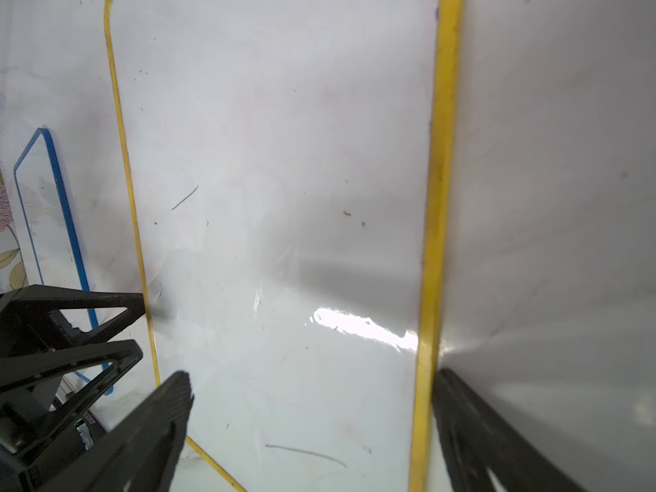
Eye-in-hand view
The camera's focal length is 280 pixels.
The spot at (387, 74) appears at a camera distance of 9 cm.
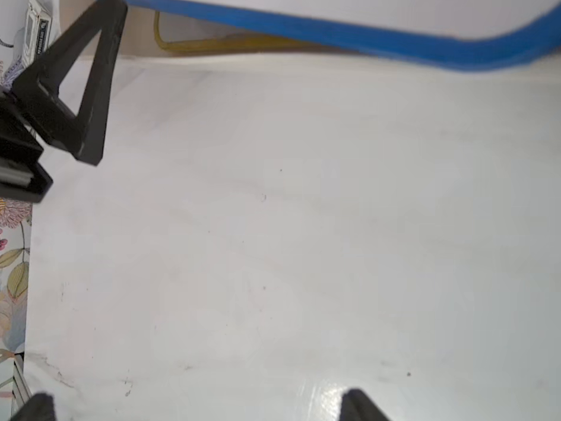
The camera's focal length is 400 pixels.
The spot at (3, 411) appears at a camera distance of 67 cm.
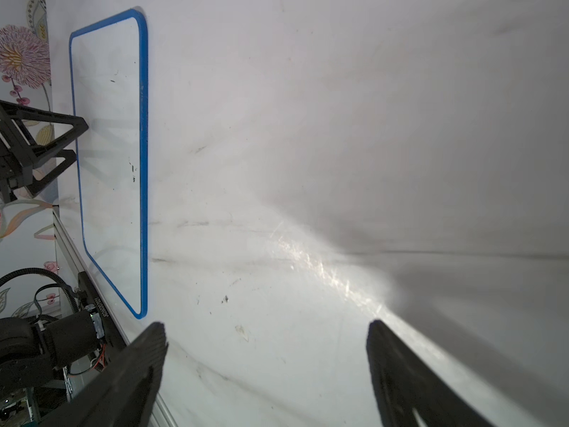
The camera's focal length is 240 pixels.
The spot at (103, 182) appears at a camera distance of 29 cm.
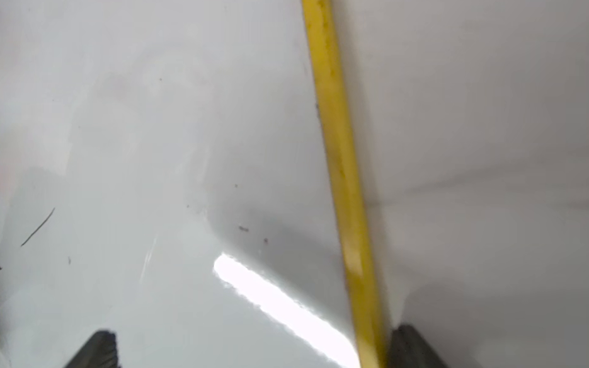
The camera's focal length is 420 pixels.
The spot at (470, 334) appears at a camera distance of 10 cm.
